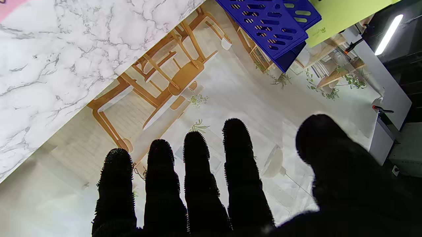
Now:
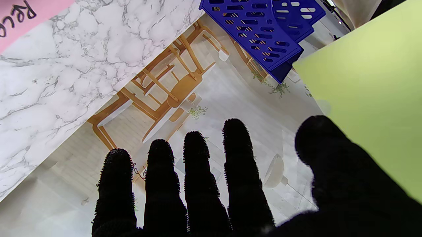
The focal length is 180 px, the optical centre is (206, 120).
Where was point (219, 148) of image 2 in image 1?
[219, 137]
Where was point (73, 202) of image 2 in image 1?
[73, 186]
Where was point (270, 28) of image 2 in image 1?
[278, 13]
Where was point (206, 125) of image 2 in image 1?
[207, 114]
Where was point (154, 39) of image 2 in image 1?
[157, 21]
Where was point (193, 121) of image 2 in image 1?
[193, 109]
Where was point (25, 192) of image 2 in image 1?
[25, 175]
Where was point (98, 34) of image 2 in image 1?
[101, 9]
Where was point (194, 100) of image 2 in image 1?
[195, 88]
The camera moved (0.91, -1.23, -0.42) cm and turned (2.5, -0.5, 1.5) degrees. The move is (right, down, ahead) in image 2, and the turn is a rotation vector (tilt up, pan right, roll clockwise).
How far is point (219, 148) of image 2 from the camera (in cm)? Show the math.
Same point in image 1: (219, 137)
Lens distortion: small
With the camera's turn undone = (219, 137) rotated by (-2.5, 0.5, -1.5) degrees = (221, 145)
Disparity in y = 145 − 148 = -3 px, too small to triangulate
Depth ≈ 64.4 cm
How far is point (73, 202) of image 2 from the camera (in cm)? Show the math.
Same point in image 1: (73, 186)
Lens distortion: small
With the camera's turn undone = (73, 186) rotated by (-2.5, 0.5, -1.5) degrees = (75, 198)
Disparity in y = 198 − 202 = -4 px, too small to triangulate
Depth ≈ 43.5 cm
